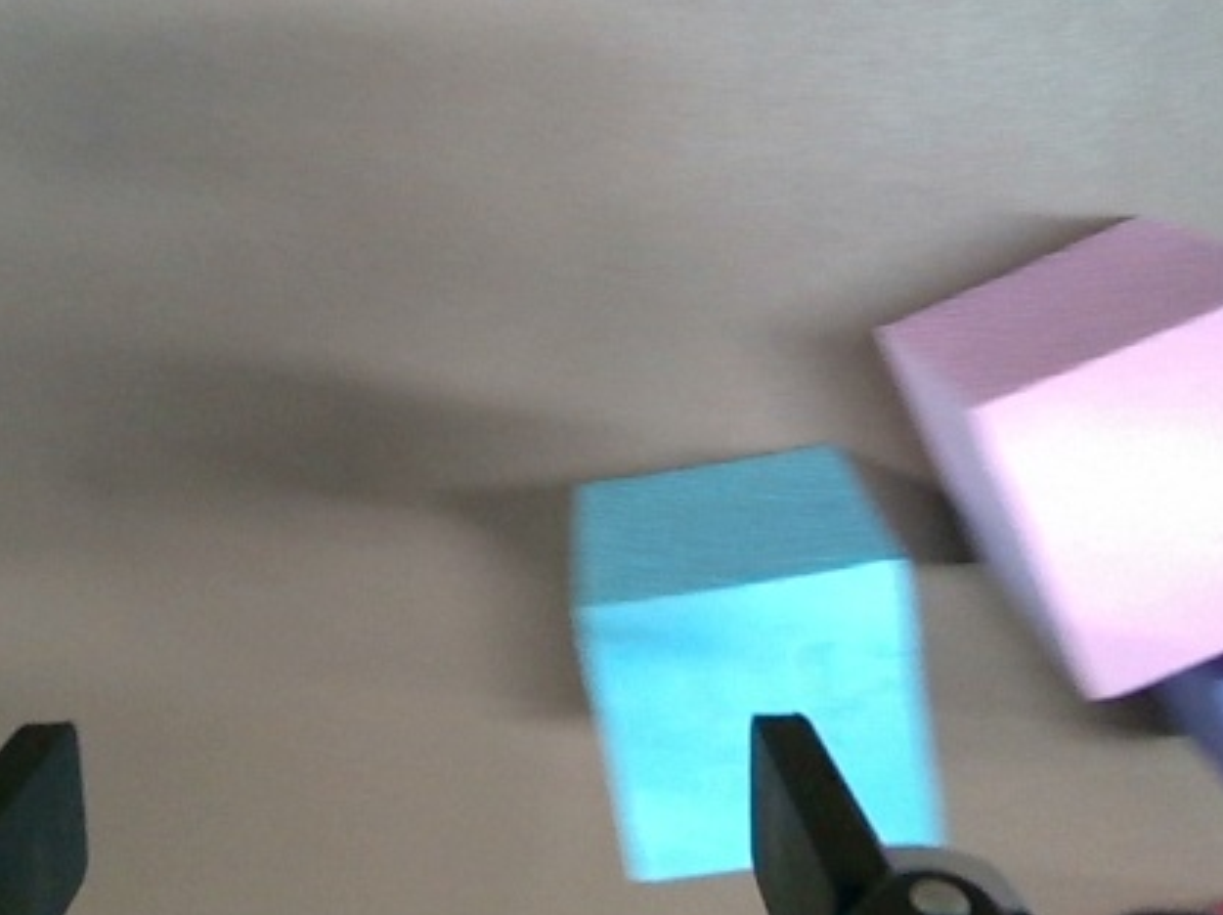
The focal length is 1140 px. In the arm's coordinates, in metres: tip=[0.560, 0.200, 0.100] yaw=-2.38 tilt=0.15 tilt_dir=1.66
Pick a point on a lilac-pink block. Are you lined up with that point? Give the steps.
Lilac-pink block: pixel (1142, 409)
Going straight down, the gripper lands at: (484, 471)
Gap right in the picture ≈ 0.120 m
Gap up in the picture ≈ 0.035 m
Picture right, in the arm's axes = (cos(yaw), sin(yaw)) = (cos(-2.38), sin(-2.38)) = (-0.724, -0.690)
Picture up, in the arm's axes = (-sin(yaw), cos(yaw)) = (0.690, -0.724)
Move = gap right · picture right + gap up · picture up = 0.120 · (-0.724, -0.690) + 0.035 · (0.690, -0.724) = (-0.063, -0.108) m
New position = tip + move = (0.560, 0.200) + (-0.063, -0.108) = (0.497, 0.092) m
Distance to move = √((-0.063)² + (-0.108)²) = 0.125 m
Lined up (within 0.02 m)? 0.125 ≥ 0.02, so no
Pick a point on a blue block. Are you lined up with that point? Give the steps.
Blue block: pixel (737, 585)
Going straight down, the gripper lands at: (484, 471)
Gap right in the picture ≈ 0.052 m
Gap up in the picture ≈ -0.002 m
Picture right, in the arm's axes = (cos(yaw), sin(yaw)) = (cos(-2.38), sin(-2.38)) = (-0.724, -0.690)
Picture up, in the arm's axes = (-sin(yaw), cos(yaw)) = (0.690, -0.724)
Move = gap right · picture right + gap up · picture up = 0.052 · (-0.724, -0.690) + (-0.002) · (0.690, -0.724) = (-0.039, -0.034) m
New position = tip + move = (0.560, 0.200) + (-0.039, -0.034) = (0.521, 0.166) m
Distance to move = √((-0.039)² + (-0.034)²) = 0.052 m
Lined up (within 0.02 m)? 0.052 ≥ 0.02, so no
